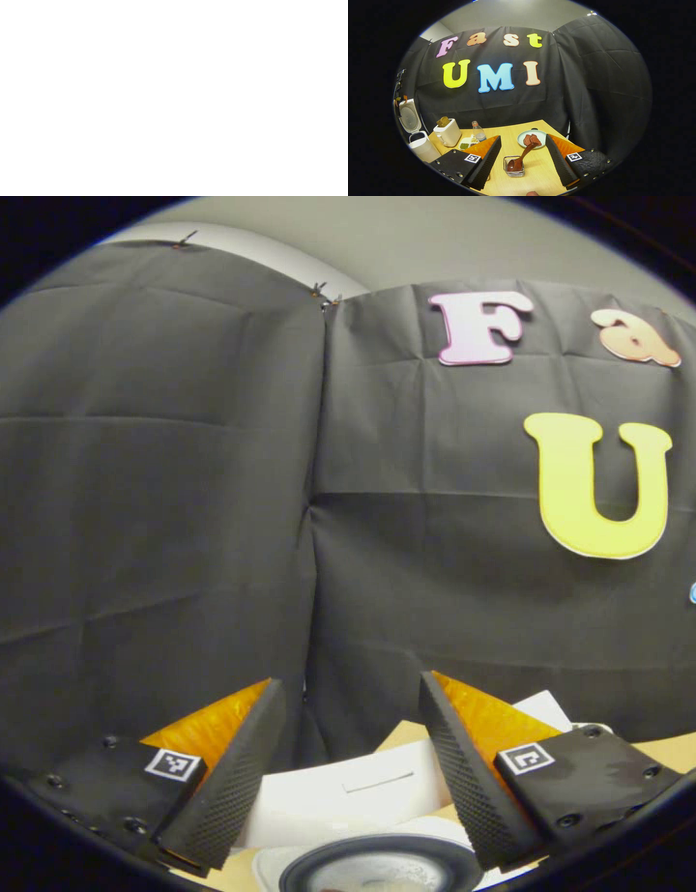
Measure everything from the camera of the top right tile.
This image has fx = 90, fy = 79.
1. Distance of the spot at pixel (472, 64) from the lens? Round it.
Close to 72 cm.
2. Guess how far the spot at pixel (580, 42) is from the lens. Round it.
Estimated at 64 cm.
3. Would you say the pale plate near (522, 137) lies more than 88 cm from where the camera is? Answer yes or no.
No.
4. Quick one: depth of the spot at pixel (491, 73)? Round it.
Roughly 79 cm.
